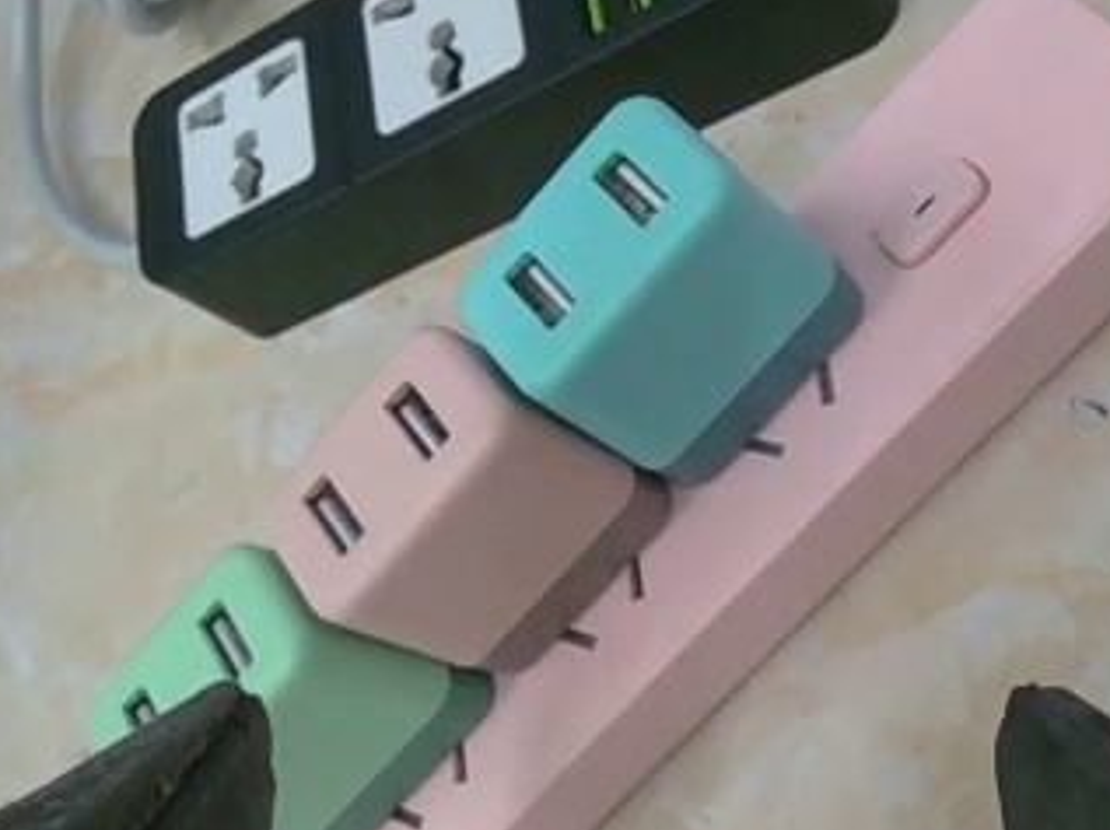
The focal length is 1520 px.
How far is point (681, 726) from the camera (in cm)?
25.1
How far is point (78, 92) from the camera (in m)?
0.386
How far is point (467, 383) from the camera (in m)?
0.204
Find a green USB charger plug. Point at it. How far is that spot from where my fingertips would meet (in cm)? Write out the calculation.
Where the fingertips would meet: pixel (643, 713), depth ≈ 14.9 cm
Green USB charger plug: pixel (369, 705), depth ≈ 22.3 cm
Ahead = object depth − fingertip depth = 22.3 − 14.9 = 7.4 cm
Right of the fingertips ≈ -4.2 cm
Down from the fingertips ≈ 0.9 cm
Straight-line distance = √(ahead² + right² + down²) = √(7.4² + (-4.2)² + 0.9²) = 8.6 cm
